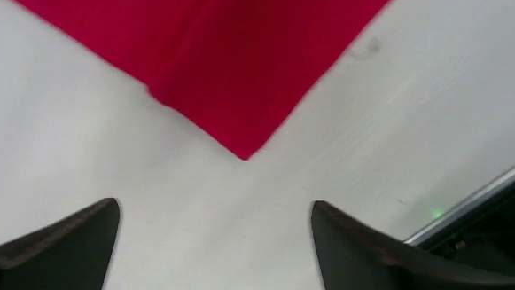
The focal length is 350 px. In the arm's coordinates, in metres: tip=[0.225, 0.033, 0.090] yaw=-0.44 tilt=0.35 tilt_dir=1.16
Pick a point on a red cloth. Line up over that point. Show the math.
Red cloth: at (228, 33)
Going straight down, the gripper lands at: (220, 133)
Error right in the image ≈ 0.005 m
Error up in the image ≈ 0.060 m
Image right, in the arm's axes = (cos(yaw), sin(yaw)) = (cos(-0.44), sin(-0.44)) = (0.905, -0.426)
Image up, in the arm's axes = (-sin(yaw), cos(yaw)) = (0.426, 0.905)
Move = error right × image right + error up × image up = 0.005 × (0.905, -0.426) + 0.060 × (0.426, 0.905) = (0.030, 0.052) m
Goal = tip + move = (0.225, 0.033) + (0.030, 0.052) = (0.255, 0.085) m
Length of the move = √(0.030² + 0.052²) = 0.060 m
Lined up before the move (within 0.02 m)? 0.060 ≥ 0.02, so no
